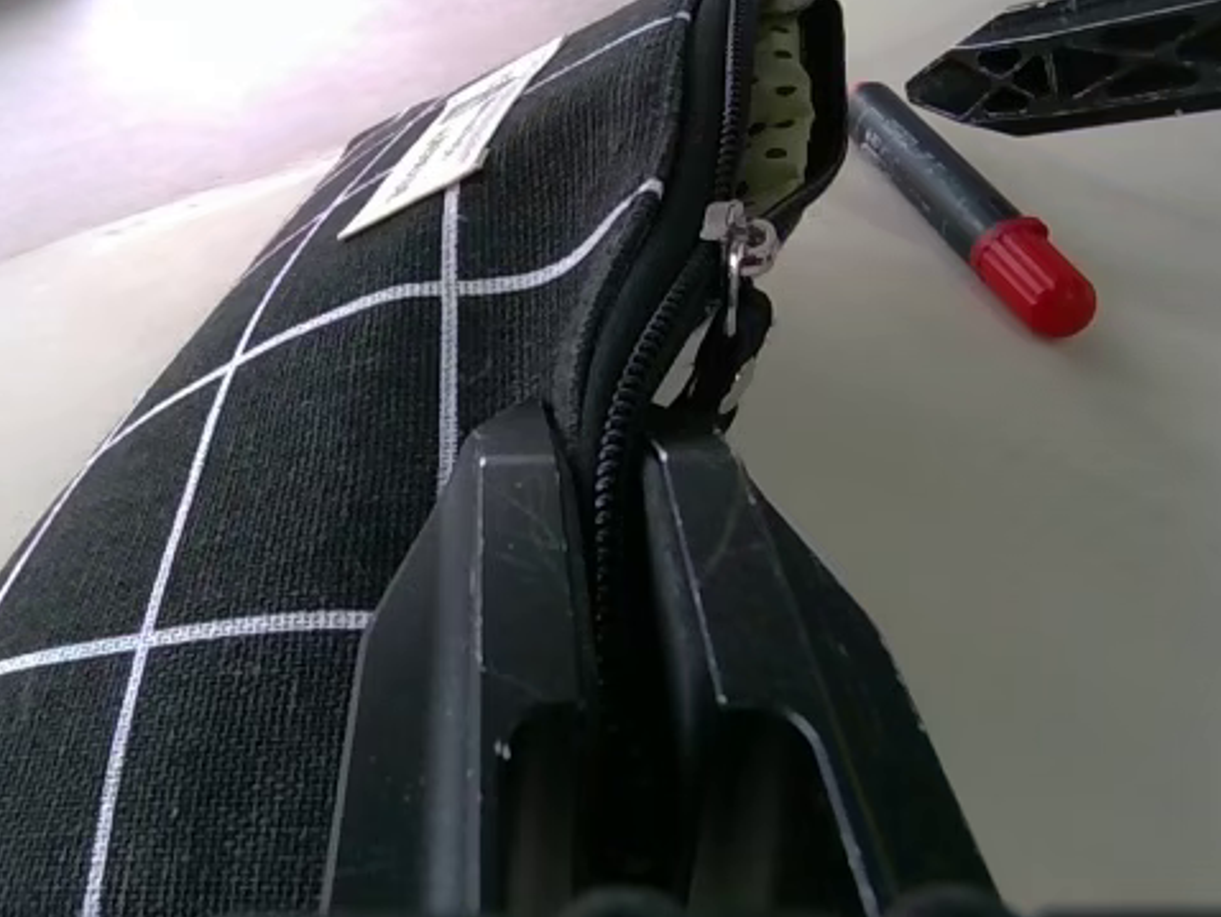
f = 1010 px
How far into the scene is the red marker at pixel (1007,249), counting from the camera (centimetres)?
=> 24.7 cm
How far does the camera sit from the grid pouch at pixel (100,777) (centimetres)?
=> 10.5 cm
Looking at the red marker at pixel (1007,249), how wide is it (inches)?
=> 0.7 in
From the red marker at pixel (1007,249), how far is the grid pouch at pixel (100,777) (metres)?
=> 0.232 m
